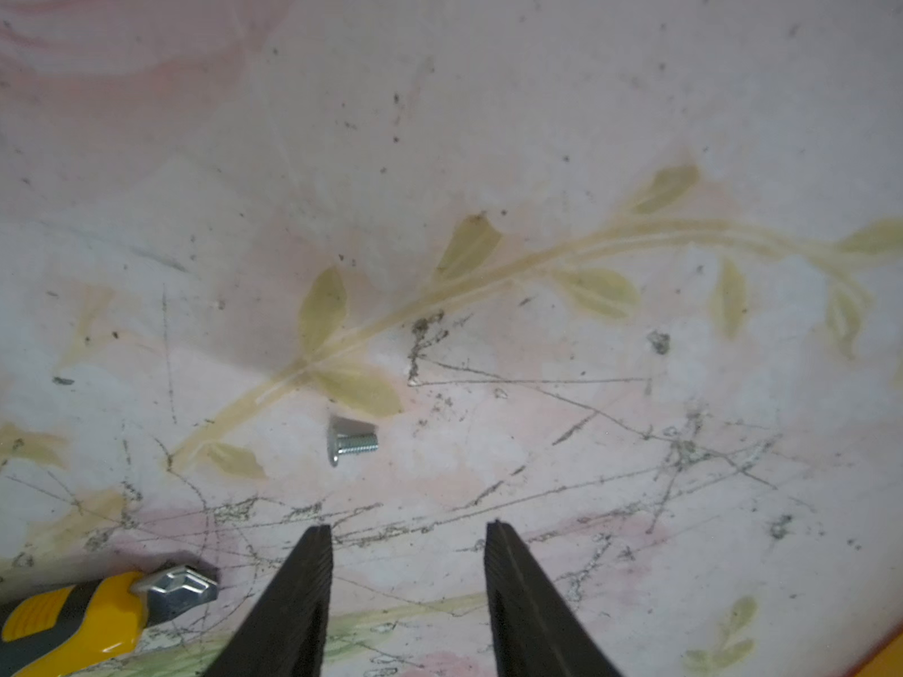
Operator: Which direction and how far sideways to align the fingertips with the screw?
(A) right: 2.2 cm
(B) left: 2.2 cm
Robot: B
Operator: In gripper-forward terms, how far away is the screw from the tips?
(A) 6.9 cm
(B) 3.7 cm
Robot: B
